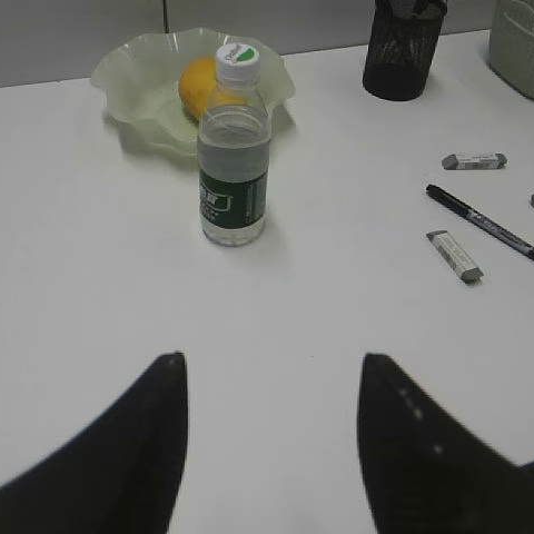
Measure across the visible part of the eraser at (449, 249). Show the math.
Real size ≈ 5.8 cm
Edges: (435, 232), (476, 281)
Size in the image = sqrt((476 - 435)^2 + (281 - 232)^2) = 64 px
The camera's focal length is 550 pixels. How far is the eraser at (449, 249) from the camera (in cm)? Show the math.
Depth = focal length * real size / size in the image = 550 * 5.8 / 64 = 49.8 cm
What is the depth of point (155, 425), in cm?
9.1
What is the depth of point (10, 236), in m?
0.483
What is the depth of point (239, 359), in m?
0.405
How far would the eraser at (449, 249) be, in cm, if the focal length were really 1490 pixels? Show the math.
Depth = focal length * real size / size in the image = 1490 * 5.8 / 64 = 135.0 cm
